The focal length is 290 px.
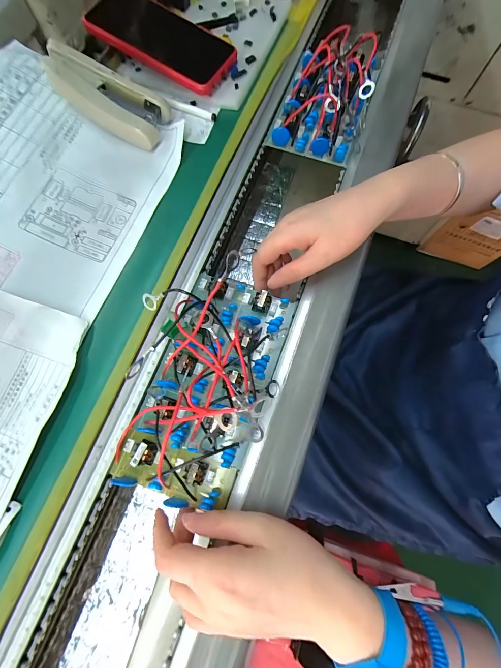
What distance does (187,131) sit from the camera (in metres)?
0.339

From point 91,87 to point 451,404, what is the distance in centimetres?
45.3

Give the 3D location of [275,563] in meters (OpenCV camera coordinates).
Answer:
(0.015, 0.139, 0.179)

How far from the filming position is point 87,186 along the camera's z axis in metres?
0.310

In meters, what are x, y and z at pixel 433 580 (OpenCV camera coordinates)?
(0.296, 0.398, 0.476)

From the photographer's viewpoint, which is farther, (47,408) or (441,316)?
(441,316)

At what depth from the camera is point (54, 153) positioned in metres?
0.303

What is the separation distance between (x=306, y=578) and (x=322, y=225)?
24.7cm

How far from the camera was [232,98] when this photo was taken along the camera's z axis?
0.336 meters

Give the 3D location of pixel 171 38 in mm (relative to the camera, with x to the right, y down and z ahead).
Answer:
(-97, -364, 363)

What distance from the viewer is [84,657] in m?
0.290

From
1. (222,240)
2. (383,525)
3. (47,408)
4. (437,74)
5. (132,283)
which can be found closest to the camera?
(47,408)

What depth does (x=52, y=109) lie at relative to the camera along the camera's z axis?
0.995 ft

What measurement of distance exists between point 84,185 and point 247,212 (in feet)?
0.687

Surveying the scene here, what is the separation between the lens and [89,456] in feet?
0.792

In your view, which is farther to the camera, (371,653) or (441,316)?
(441,316)

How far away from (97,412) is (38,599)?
0.450 feet

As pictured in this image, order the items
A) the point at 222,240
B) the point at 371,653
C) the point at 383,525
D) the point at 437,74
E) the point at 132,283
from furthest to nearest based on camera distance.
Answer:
the point at 437,74, the point at 383,525, the point at 222,240, the point at 132,283, the point at 371,653

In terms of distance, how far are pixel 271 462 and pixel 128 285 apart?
0.206 metres

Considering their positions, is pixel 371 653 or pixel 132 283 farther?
pixel 132 283

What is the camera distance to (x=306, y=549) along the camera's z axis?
7.52 inches

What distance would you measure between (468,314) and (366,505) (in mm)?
267

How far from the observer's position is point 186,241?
0.288 meters
